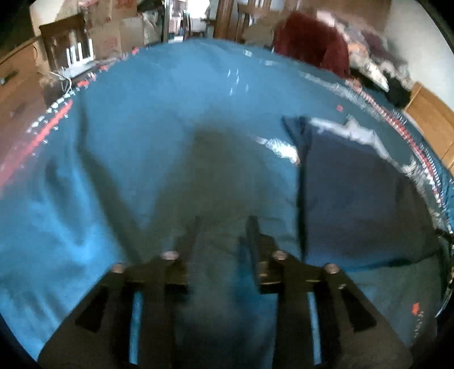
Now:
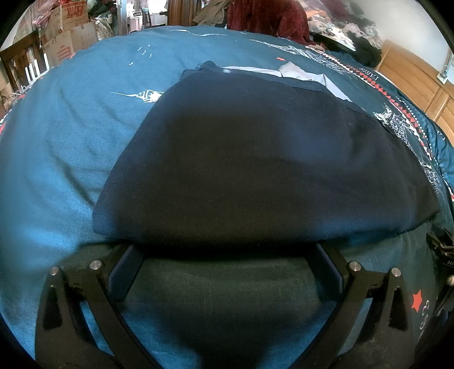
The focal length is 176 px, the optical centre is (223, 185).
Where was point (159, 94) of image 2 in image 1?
[280, 146]
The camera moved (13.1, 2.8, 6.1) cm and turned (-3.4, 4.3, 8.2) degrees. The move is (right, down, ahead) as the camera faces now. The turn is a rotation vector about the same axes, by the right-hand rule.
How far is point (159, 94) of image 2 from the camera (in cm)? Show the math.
Same point in image 1: (280, 146)
Lens distortion: too large to triangulate
Estimated depth ≈ 18.0 cm
